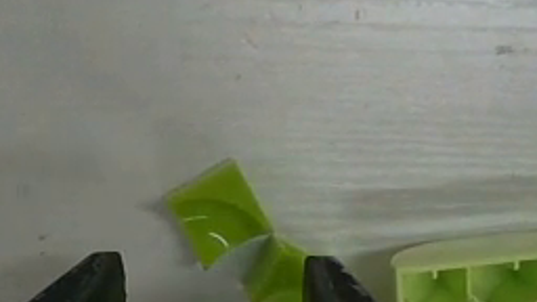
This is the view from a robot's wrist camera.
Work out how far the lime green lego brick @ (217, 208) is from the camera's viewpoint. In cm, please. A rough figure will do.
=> 16
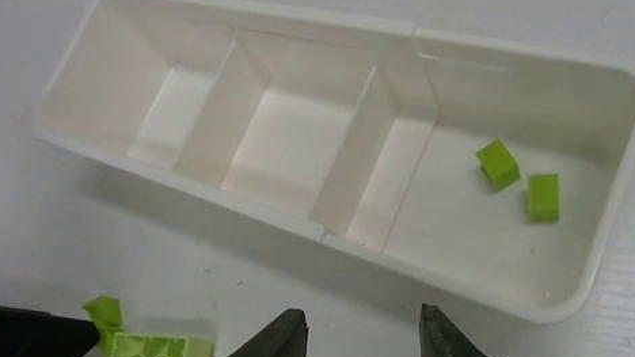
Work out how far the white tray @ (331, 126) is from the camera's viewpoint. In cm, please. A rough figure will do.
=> 29
